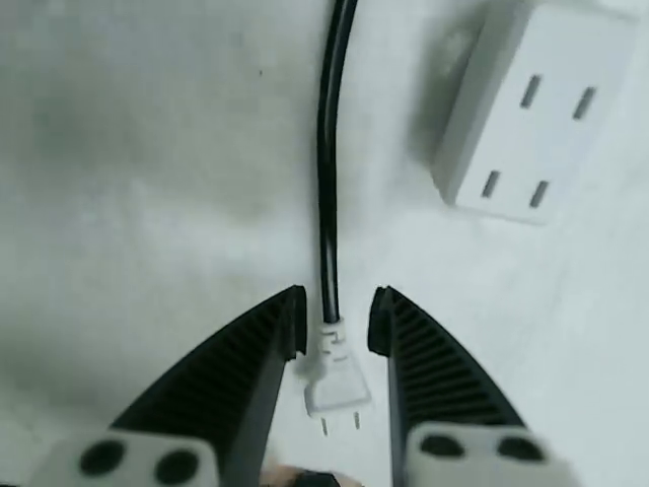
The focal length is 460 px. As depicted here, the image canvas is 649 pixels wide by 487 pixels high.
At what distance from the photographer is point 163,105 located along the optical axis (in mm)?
120

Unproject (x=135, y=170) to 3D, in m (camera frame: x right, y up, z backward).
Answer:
(-0.056, 0.021, -0.131)

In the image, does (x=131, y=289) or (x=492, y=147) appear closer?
(x=492, y=147)

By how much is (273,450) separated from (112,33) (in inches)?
6.54

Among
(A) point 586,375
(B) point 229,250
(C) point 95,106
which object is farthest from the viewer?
(A) point 586,375

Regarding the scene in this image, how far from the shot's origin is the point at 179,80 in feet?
0.384

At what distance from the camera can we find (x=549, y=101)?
0.096 metres

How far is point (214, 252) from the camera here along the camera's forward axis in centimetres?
14.4

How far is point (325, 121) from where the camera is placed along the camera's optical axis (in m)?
0.117

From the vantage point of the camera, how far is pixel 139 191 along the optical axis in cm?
13.4

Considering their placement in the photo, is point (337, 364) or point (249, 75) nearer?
point (249, 75)

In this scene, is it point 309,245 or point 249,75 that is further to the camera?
point 309,245

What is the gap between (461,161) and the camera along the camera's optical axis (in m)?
0.104

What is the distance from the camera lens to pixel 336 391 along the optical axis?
16.3 cm

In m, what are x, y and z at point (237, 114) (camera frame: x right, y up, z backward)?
(-0.025, 0.034, -0.121)

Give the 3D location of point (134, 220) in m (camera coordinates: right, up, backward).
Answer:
(-0.061, 0.007, -0.139)

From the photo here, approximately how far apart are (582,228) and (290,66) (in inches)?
3.72

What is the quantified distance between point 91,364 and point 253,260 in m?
0.082

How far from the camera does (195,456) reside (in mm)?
72

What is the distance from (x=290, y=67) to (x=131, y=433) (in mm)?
87

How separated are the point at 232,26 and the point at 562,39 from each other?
0.239 ft

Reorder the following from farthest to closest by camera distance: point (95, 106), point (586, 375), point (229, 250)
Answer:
point (586, 375), point (229, 250), point (95, 106)

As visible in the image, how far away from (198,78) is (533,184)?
8.6cm
